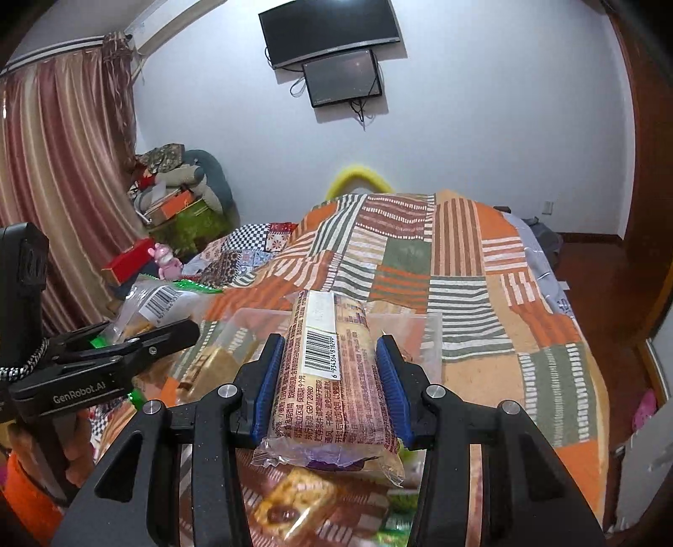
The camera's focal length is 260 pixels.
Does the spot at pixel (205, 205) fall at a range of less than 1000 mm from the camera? nope
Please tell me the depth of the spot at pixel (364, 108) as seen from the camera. ~119.8 cm
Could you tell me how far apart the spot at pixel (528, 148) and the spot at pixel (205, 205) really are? ~206.8 cm
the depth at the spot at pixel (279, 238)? ~105.1 cm
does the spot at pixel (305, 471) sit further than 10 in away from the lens nope
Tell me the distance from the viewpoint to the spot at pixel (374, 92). ~107.2 cm
